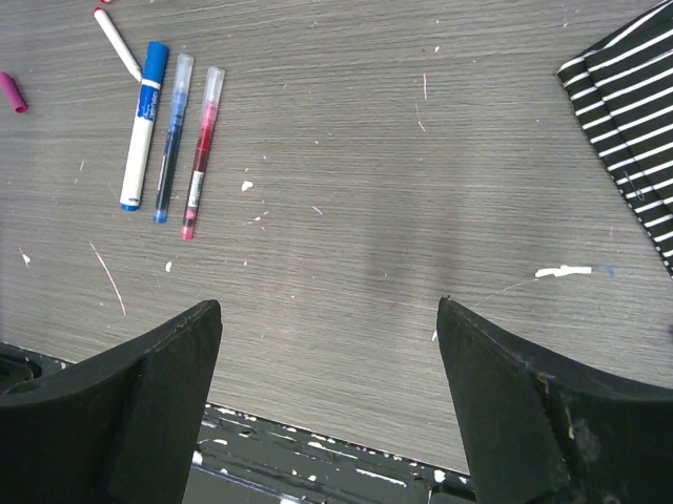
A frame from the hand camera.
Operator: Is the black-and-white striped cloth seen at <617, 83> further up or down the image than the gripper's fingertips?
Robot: up
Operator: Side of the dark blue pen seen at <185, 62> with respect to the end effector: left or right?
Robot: left
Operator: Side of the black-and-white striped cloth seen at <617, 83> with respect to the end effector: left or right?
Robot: right
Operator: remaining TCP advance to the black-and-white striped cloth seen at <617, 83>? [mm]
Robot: about 144 mm
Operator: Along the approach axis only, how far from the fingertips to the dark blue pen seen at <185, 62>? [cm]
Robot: about 25.5 cm
